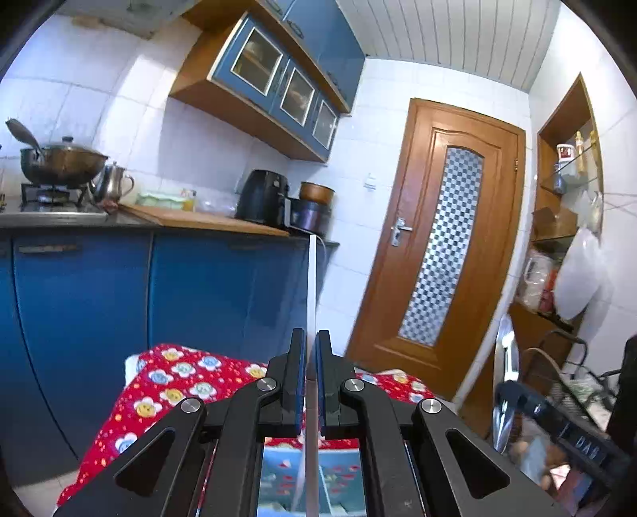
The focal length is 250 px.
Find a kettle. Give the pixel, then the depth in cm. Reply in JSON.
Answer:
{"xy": [114, 183], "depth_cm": 63.7}

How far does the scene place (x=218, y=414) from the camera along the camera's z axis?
0.068m

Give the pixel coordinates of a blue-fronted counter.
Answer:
(100,277)

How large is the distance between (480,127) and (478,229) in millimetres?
721

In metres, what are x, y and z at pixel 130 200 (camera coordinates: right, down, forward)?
(-0.771, -0.304, 0.796)

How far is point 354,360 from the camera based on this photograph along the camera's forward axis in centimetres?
160.7

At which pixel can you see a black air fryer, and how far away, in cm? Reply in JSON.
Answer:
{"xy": [263, 196], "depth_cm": 115.8}

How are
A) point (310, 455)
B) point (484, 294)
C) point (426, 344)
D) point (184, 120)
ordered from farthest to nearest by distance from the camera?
point (426, 344)
point (484, 294)
point (184, 120)
point (310, 455)

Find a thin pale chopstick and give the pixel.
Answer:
[311,285]

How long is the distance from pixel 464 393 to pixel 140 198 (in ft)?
6.822

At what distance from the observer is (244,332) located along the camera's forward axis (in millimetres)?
1007

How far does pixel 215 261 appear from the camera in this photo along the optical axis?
74.4cm

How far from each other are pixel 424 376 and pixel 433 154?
4.758ft

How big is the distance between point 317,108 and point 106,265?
139.3 cm

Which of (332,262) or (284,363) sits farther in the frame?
(332,262)

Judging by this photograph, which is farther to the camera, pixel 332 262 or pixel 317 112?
pixel 332 262

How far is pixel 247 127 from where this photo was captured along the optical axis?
3.788 ft

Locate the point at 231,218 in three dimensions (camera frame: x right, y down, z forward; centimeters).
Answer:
(-34.9, -23.1, 99.5)

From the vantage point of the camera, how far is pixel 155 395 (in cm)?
26.6

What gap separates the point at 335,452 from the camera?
167 millimetres

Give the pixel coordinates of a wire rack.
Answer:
(573, 381)

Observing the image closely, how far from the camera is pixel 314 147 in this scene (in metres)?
1.397

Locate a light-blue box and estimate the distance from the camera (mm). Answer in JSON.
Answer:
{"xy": [279, 481], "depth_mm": 160}
